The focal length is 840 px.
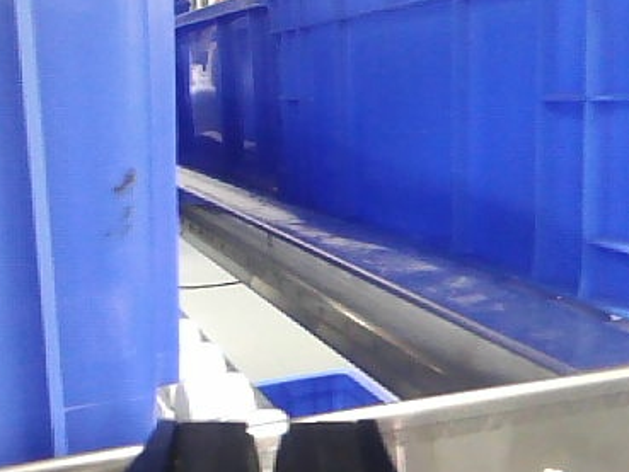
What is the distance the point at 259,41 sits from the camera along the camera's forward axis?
2.083ft

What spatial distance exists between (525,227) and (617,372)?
0.151 metres

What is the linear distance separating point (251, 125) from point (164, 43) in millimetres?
472

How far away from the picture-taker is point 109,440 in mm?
200

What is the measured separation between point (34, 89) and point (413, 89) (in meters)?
0.300

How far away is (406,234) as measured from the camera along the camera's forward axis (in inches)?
18.36

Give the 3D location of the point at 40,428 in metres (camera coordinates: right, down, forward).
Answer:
(-0.062, 0.044, 0.188)

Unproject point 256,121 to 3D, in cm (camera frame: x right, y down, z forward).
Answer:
(-4.6, -9.1, 66.5)

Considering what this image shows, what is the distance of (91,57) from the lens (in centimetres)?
17.5

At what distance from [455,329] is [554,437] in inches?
2.89

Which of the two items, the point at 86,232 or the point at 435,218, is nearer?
the point at 86,232

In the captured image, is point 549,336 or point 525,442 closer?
point 525,442

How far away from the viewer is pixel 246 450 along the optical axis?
0.098 m

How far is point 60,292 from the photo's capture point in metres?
0.183

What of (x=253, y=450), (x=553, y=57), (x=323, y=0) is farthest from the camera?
(x=323, y=0)

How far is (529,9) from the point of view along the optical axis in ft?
1.168

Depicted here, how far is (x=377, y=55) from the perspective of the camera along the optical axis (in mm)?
475
